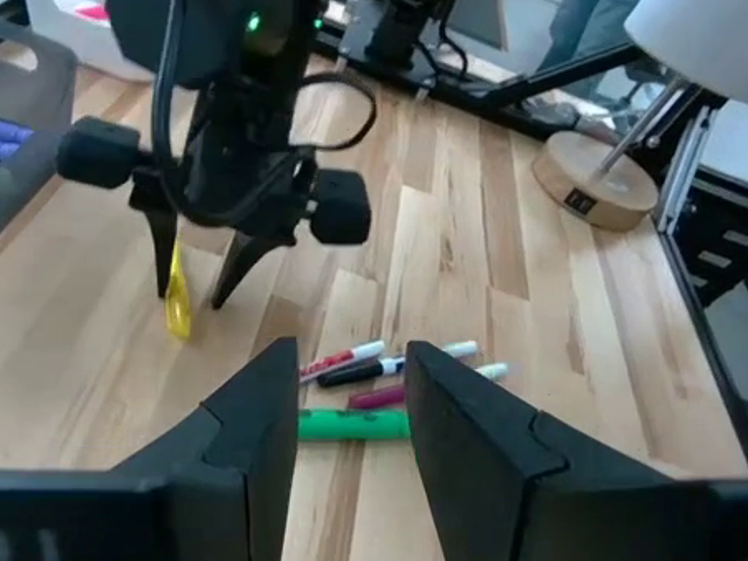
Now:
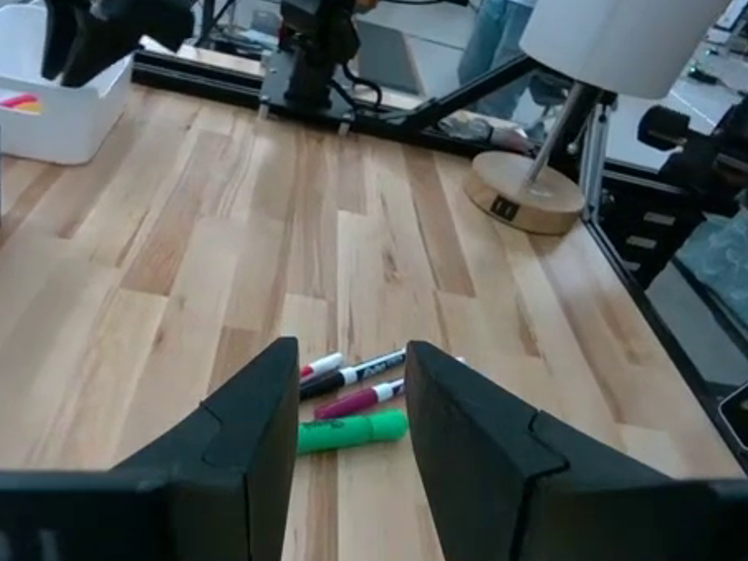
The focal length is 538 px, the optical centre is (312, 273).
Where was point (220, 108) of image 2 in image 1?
hidden
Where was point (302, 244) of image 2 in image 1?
hidden
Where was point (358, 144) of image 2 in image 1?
[433, 113]
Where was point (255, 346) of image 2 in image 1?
[299, 324]
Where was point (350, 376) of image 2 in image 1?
[389, 367]
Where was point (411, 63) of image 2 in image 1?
[499, 13]
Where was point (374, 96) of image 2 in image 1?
[459, 61]
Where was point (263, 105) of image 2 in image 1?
[342, 57]
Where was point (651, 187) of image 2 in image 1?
[742, 206]
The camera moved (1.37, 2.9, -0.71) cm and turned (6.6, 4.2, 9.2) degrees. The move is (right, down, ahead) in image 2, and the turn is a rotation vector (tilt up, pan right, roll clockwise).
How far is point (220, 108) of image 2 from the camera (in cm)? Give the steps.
Same point in image 1: hidden, so can't triangulate
Estimated depth ≈ 69.0 cm
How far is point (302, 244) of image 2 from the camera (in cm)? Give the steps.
Same point in image 1: hidden, so can't triangulate
Estimated depth ≈ 50.1 cm
